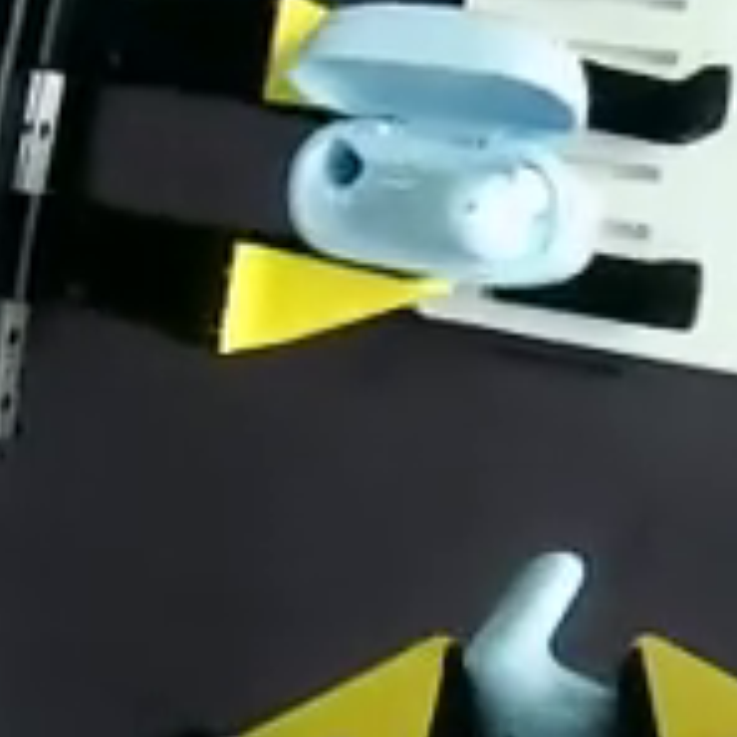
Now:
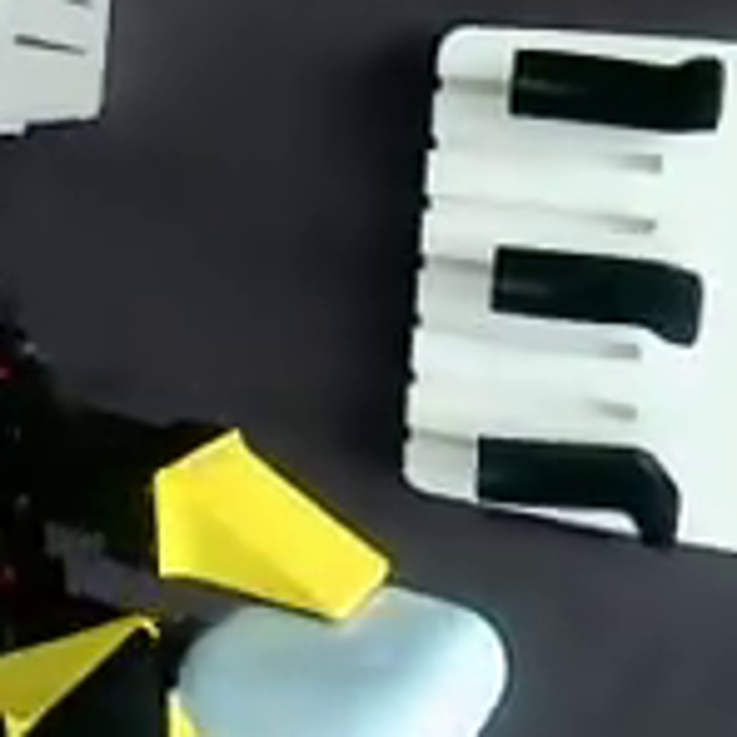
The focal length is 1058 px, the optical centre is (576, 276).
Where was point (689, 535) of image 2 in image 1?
[702, 344]
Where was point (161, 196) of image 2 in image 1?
hidden
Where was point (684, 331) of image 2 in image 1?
[711, 119]
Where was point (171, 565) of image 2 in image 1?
[275, 85]
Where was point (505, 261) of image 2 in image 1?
hidden
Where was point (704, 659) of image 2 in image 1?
[705, 496]
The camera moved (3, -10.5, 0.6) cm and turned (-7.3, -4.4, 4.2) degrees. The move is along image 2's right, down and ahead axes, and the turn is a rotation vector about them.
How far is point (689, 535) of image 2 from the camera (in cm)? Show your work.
Same point in image 1: (702, 344)
Lens distortion: too large to triangulate
Estimated depth ~ 33.3 cm
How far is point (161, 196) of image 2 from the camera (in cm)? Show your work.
Same point in image 1: hidden, so can't triangulate
Estimated depth ~ 39.4 cm
